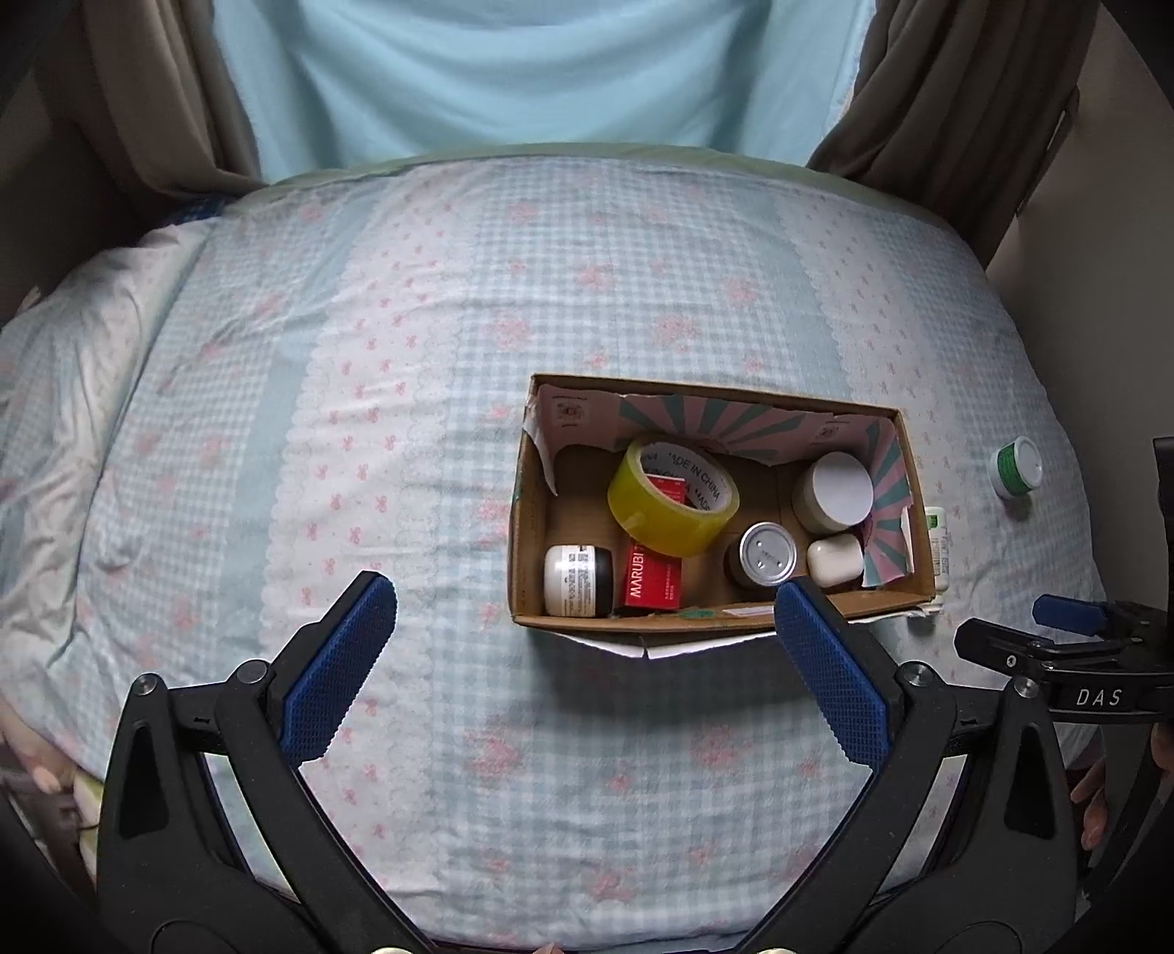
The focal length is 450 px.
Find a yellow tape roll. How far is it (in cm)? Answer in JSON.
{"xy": [670, 528], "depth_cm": 30.6}
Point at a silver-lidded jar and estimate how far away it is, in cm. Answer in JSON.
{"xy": [760, 561], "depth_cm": 33.0}
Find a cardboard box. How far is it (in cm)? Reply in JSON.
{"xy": [580, 425], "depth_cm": 37.0}
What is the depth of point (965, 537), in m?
0.37
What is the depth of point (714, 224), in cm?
54.2
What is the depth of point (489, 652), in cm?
32.8
